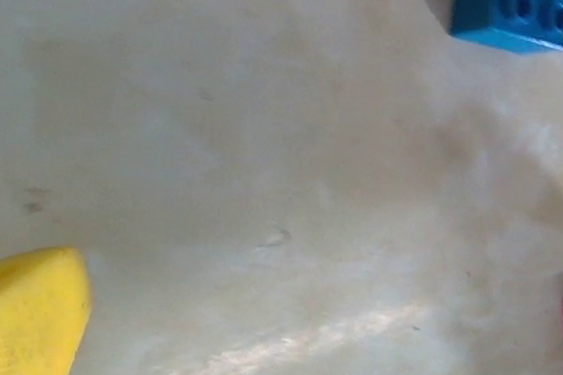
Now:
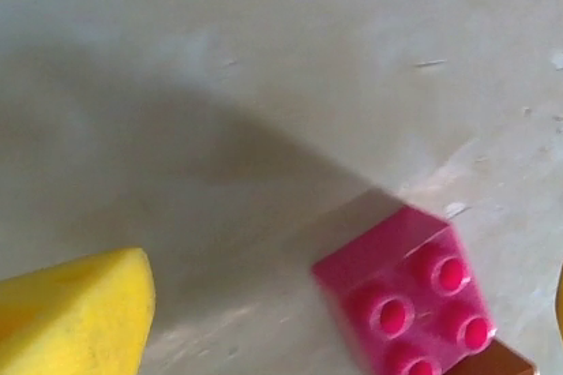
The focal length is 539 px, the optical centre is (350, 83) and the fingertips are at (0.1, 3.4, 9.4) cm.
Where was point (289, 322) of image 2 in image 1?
[545, 334]
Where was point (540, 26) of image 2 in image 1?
out of view
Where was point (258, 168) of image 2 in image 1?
[553, 221]
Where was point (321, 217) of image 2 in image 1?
out of view
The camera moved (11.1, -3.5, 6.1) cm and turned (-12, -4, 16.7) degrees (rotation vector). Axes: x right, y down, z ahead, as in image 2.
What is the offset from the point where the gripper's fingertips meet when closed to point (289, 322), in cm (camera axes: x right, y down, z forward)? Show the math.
Match in image 1: (545, 334)
Lens distortion: small
Without the rotation = (545, 334) rotated by (12, 4, -16.7) degrees = (622, 146)
Shift in x = 622 - 289 = 333 px
Pixels from centre = 622 - 350 = 272 px
Depth = (focal length · move right - pixels from centre · move ahead) / shift = (539 · 11.1 - 272 · 6.1) / 333 = (5982.9 - 1659.2) / 333 = 4323.7 / 333 = 13.0 cm
Right of the camera = (x - centre x) · depth / focal length = (289 - 350) · 13.0 / 539 = -1.5 cm
Down from the camera = (y - centre y) · depth / focal length = (322 - 83) · 13.0 / 539 = 5.8 cm
From the fingertips = (right, down, depth) - fingertips = (-1.5, 5.8, 13.0) - (0.1, 3.4, 9.4) = (-1.6, 2.4, 3.6) cm
Would closing now pinch that exact spot? no
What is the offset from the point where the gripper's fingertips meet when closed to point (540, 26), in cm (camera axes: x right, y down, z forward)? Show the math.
Match in image 1: out of view, so can't triangulate
Depth ≈ 15.7 cm
Right of the camera = (x - centre x) · depth / focal length = (540 - 350) · 15.7 / 539 = 5.5 cm
Down from the camera = (y - centre y) · depth / focal length = (26 - 83) · 15.7 / 539 = -1.7 cm
From the fingertips = (right, down, depth) - fingertips = (5.5, -1.7, 15.7) - (0.1, 3.4, 9.4) = (5.4, -5.1, 6.3) cm
Would closing now pinch that exact spot? no
